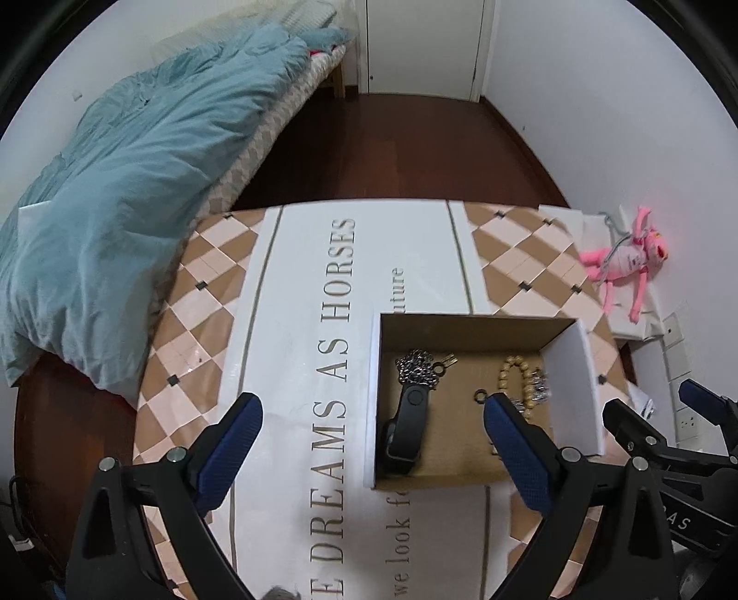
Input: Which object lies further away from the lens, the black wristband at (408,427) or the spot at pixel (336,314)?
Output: The spot at pixel (336,314) is the farther one.
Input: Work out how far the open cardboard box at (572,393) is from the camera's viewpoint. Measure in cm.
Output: It's roughly 19.2 cm from the lens.
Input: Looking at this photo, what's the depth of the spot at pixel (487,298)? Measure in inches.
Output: I'd say 11.2 in.
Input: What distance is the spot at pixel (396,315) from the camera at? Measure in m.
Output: Roughly 0.200 m.
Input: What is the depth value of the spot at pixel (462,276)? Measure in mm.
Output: 298 mm or so.
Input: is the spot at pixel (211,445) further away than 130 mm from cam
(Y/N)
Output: N
